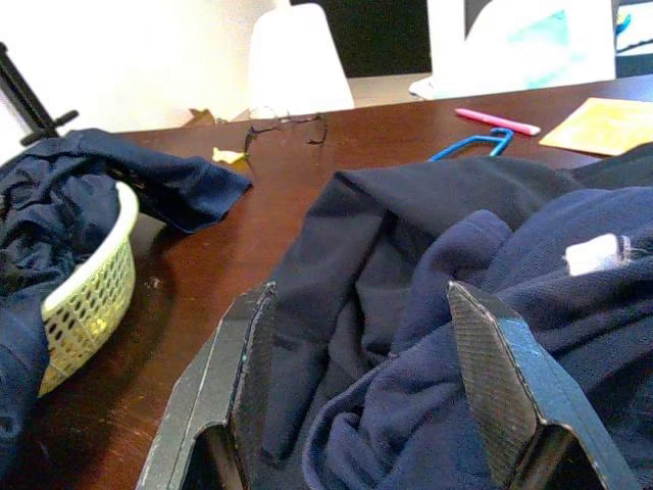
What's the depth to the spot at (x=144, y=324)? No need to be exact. 40 cm.
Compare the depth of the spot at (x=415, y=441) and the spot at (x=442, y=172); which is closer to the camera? The spot at (x=415, y=441).
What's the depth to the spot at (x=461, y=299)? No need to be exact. 11 cm.
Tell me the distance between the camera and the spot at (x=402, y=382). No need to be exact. 20 cm.
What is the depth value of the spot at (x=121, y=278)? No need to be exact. 38 cm.
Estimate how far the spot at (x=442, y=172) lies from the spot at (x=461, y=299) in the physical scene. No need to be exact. 21 cm.
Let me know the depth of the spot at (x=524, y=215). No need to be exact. 25 cm.
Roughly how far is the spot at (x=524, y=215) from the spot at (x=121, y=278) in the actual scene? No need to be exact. 33 cm.
